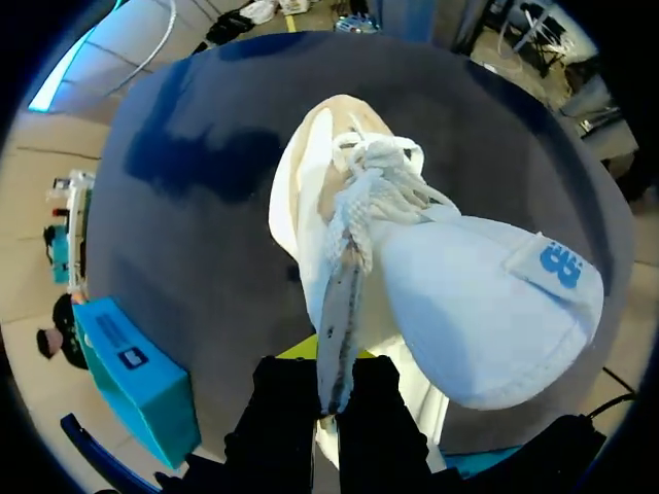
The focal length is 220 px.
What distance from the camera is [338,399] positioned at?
0.07 metres

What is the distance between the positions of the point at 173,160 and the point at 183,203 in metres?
0.09

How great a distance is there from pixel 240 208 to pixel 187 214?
0.10 m

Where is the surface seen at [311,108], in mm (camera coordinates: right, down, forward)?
(-20, -180, 231)

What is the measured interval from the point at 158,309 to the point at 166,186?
0.735 ft

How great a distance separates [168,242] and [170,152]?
162 millimetres

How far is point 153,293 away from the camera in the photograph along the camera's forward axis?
30.6 cm

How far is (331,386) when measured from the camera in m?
0.07

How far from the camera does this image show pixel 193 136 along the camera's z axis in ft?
0.89

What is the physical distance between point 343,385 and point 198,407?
1.515ft

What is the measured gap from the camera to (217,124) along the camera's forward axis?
26.0 cm

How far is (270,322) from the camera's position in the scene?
0.844ft

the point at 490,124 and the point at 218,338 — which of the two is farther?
the point at 218,338

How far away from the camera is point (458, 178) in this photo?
0.665 feet

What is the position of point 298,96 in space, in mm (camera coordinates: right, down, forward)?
(-39, -206, 233)

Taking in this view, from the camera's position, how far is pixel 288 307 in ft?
0.82

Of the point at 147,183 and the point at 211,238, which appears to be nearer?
the point at 211,238

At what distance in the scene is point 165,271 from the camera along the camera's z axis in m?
0.29

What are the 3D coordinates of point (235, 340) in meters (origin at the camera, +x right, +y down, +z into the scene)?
(-0.131, 0.125, 0.271)

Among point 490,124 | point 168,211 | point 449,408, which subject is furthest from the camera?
point 168,211

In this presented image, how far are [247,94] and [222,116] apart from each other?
51 millimetres

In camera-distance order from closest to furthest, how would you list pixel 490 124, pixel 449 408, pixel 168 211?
1. pixel 490 124
2. pixel 449 408
3. pixel 168 211

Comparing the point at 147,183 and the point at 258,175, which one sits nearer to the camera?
the point at 258,175
